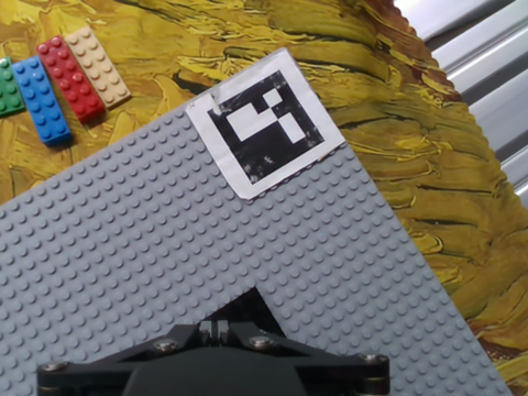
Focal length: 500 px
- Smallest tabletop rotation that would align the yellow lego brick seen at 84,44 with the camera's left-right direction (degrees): 57
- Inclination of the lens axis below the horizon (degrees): 78
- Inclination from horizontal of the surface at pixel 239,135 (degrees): 1
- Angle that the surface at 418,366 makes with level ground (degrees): 1
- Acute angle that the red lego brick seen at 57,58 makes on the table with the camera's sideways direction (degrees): 57
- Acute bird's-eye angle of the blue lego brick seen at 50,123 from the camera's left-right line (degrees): 66
